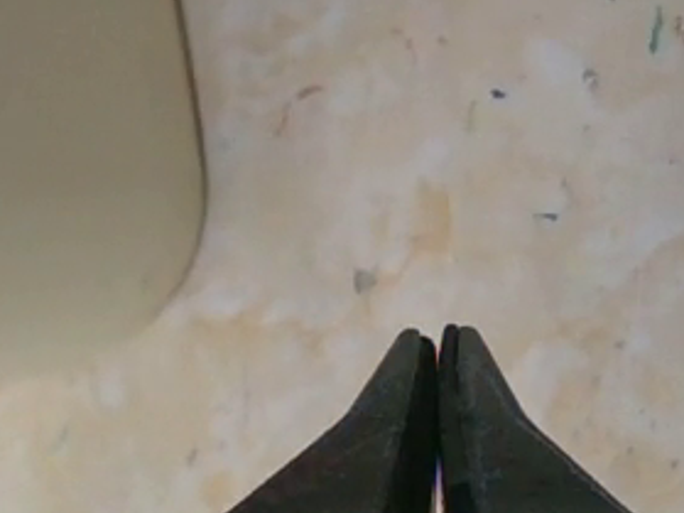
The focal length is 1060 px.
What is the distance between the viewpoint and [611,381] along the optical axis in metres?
0.248

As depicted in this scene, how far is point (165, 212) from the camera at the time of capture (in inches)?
12.32

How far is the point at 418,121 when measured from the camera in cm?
28.0

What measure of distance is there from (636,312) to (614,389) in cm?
1.9

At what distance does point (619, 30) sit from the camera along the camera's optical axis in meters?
0.244

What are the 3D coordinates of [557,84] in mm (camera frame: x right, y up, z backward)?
(53, 42, -255)

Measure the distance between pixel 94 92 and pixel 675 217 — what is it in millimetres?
157

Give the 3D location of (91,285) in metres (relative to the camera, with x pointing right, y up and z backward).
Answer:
(-0.067, -0.008, -0.300)

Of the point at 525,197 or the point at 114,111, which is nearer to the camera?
the point at 525,197

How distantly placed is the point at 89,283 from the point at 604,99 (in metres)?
0.147

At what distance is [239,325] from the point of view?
1.056 ft

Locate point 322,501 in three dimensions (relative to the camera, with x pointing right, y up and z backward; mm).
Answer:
(-1, -20, -87)

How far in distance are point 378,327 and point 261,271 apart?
0.045m

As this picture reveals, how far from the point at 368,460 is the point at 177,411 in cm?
24.9

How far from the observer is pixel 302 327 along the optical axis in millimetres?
307

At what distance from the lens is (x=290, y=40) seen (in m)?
0.307

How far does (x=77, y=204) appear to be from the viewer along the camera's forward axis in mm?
285

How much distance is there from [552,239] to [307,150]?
0.267 ft

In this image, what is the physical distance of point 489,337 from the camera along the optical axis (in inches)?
10.56
